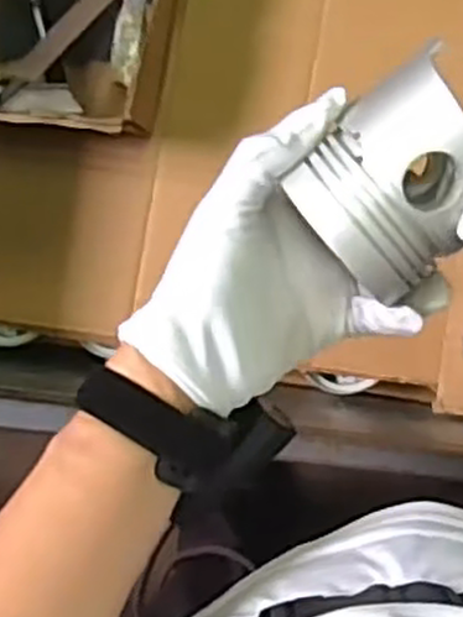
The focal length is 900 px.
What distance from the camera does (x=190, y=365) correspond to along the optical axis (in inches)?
15.63

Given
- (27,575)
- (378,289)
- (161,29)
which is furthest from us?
(161,29)

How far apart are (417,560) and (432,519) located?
0.121ft

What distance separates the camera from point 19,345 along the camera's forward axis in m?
0.811

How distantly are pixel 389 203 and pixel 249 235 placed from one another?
64 millimetres

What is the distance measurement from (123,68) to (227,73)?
0.086 metres

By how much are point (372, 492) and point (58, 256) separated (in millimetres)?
467

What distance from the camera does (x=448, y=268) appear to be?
0.736 metres

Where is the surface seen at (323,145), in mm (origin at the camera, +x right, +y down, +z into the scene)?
(41, -73, 395)

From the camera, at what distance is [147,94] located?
76.5 cm

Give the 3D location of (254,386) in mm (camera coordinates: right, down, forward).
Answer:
(11, 35, 415)

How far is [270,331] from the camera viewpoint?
0.421 m

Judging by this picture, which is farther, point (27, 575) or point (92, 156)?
point (92, 156)

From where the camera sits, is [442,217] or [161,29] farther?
[161,29]

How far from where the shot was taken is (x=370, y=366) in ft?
2.493

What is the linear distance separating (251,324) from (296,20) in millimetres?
434

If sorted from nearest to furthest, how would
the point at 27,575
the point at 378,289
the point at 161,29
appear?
the point at 27,575, the point at 378,289, the point at 161,29

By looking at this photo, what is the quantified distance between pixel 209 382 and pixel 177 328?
0.029 metres

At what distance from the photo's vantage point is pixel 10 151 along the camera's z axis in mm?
781

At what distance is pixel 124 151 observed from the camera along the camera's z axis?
772 millimetres

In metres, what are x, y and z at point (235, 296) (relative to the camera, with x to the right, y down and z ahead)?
(0.003, -0.006, 0.401)

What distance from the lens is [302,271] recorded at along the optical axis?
438 mm
